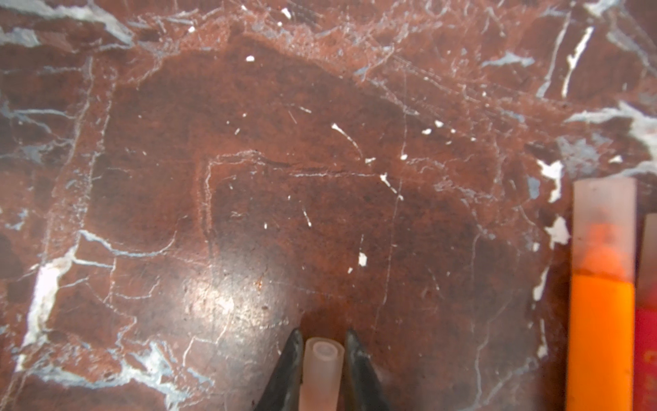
the camera and the surface at (228, 317) less than 5 cm apart?
No
Compute the depth of the single pen cap located at (321, 373) in camera coordinates. In centimetres, please.
9.2
How far does the single pen cap located at (321, 373) sit from the surface at (209, 247), in centimetres?
6.8
